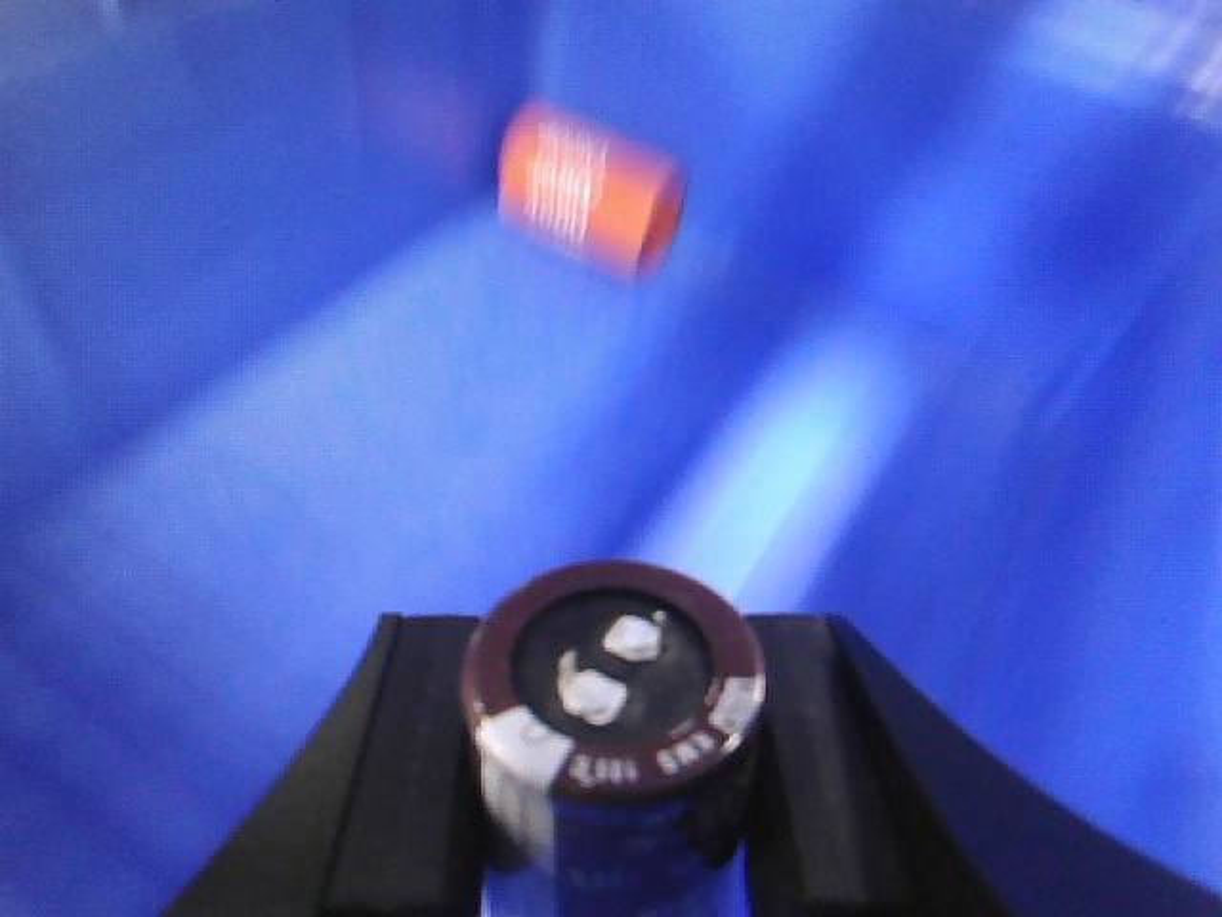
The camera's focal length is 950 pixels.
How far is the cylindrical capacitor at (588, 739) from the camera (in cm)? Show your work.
Physical span ≈ 2.4 cm
Edges: (472, 739), (751, 739)
Span in pixels = 751 − 472 = 279 px
Depth = focal length × physical span / span in pixels = 950 × 2.4 / 279 = 8.2 cm
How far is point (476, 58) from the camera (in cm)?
42.7
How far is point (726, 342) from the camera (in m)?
0.44
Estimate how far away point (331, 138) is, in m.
0.37
